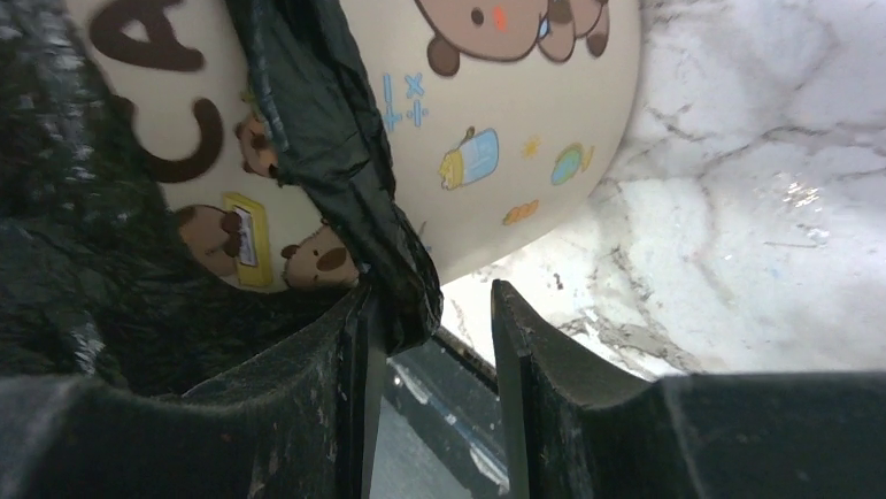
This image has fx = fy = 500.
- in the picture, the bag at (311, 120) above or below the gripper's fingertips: above
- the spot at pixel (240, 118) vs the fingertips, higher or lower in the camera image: higher
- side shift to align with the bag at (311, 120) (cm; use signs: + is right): -2.8
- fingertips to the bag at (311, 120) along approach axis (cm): 1.2
